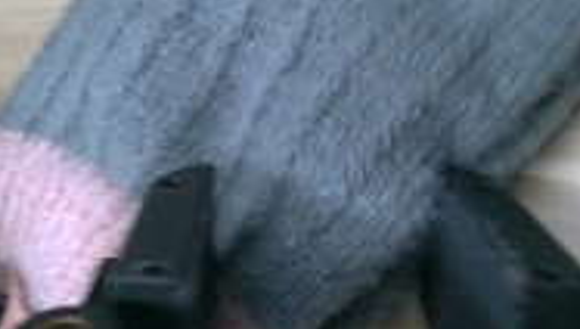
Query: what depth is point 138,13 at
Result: I'd say 11.3 centimetres.
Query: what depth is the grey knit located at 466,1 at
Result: I'd say 9.4 centimetres.
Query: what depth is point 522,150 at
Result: I'd say 9.1 centimetres.
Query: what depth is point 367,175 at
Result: I'd say 8.9 centimetres.
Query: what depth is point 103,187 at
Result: I'd say 11.5 centimetres.
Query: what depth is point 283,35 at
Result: I'd say 9.8 centimetres.
